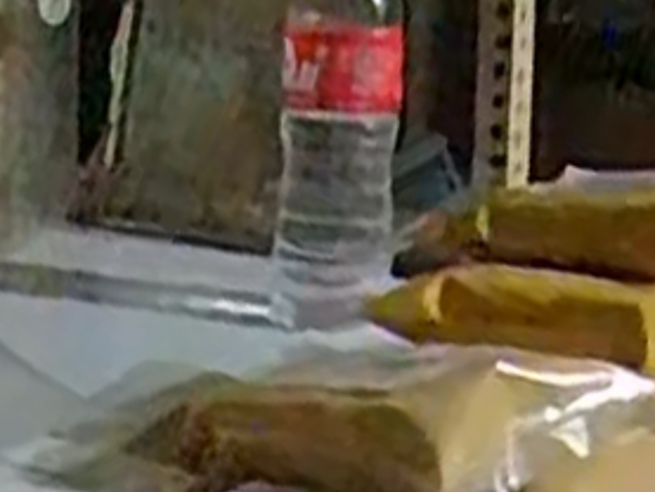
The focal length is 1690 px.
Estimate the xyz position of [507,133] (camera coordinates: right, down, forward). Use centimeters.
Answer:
(11.5, -7.2, 107.3)

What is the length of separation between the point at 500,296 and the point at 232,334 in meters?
0.316

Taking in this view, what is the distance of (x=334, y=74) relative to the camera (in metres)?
0.902

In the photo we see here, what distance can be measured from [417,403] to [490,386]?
0.082 ft

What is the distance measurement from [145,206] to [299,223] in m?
0.321

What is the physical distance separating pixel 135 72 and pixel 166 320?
30.8cm

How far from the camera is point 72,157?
121.3 centimetres

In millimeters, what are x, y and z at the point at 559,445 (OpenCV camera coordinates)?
(70, 61, 512)

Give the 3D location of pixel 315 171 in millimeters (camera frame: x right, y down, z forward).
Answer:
(-6, -40, 902)

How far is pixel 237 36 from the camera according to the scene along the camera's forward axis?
3.839ft

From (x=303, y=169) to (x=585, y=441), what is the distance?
0.410 m

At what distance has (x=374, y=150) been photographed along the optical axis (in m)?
0.903

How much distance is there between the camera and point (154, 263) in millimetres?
1054

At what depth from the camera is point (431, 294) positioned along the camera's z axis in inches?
25.15

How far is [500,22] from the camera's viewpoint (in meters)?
1.058

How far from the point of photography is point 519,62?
40.70 inches

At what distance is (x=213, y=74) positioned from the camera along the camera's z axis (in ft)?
3.907
